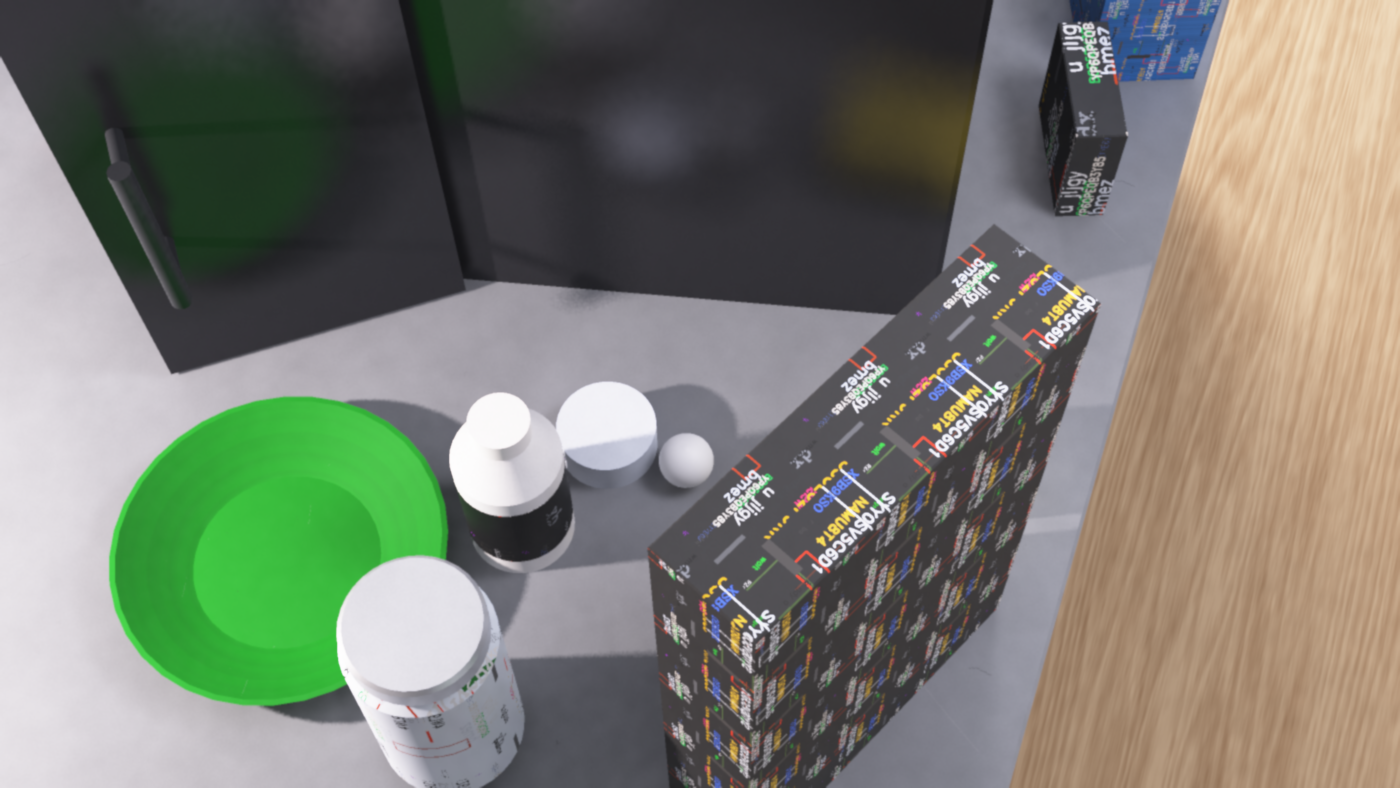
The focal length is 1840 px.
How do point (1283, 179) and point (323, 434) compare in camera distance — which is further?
point (1283, 179)

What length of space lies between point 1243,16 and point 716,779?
1571 mm

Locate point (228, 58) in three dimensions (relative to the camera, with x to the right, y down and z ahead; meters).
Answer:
(-0.212, -0.151, 0.826)

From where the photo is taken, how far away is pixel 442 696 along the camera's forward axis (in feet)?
2.61

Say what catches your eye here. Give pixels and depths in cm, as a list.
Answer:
- plate [266, 544]: 97.0 cm
- box [865, 528]: 64.4 cm

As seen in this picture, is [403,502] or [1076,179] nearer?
[403,502]

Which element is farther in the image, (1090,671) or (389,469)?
(1090,671)

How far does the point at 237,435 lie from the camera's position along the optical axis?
38.80 inches

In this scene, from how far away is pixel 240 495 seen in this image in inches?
38.73

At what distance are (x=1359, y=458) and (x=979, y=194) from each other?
0.93 metres

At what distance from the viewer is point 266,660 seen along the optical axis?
0.94 m

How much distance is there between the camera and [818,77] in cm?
86.1

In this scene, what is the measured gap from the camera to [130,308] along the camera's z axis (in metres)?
1.05

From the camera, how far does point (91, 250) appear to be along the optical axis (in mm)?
1066

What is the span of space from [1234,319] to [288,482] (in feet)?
4.01

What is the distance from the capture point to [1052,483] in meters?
0.99

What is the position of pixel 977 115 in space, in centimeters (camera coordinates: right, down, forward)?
(16.7, -16.7, 110.5)

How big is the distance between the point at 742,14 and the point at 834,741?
0.33 metres
